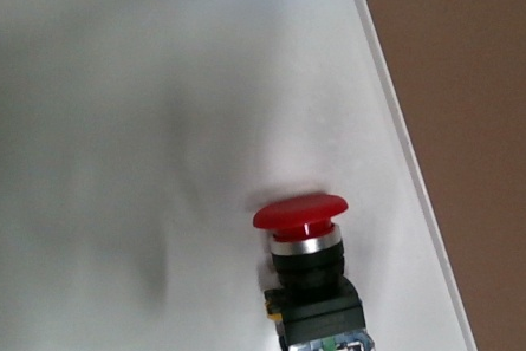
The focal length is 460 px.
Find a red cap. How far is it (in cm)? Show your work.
Pixel: (299, 219)
Endpoints: (257, 227), (345, 209)
Span in pixels = sqrt((345 - 257)^2 + (227 - 209)^2) = 90 px
True span: about 3.7 cm
Depth = focal length * true span / span in pixels = 460 * 3.7 / 90 = 18.9 cm
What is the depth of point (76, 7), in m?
0.185
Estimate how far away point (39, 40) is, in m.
0.184
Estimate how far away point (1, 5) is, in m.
0.180
